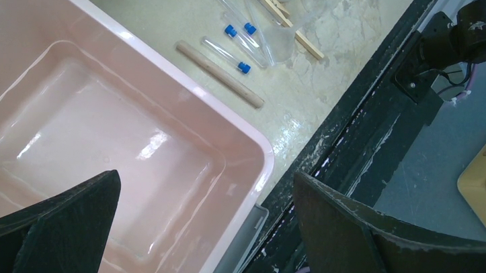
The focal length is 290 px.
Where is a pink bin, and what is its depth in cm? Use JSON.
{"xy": [62, 102], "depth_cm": 36.7}
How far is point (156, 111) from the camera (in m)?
0.385
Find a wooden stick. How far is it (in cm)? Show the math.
Pixel: (185, 47)
Opposite edges: (177, 42), (262, 105)
Size in the image = sqrt((262 - 177)**2 + (105 - 42)**2) = 106 px
True size ~ 15.3 cm
Depth = focal length * true size / size in the image = 290 * 15.3 / 106 = 41.9 cm
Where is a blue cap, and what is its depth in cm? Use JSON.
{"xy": [244, 67], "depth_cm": 43.6}
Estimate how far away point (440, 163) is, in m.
0.516
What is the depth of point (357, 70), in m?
0.503
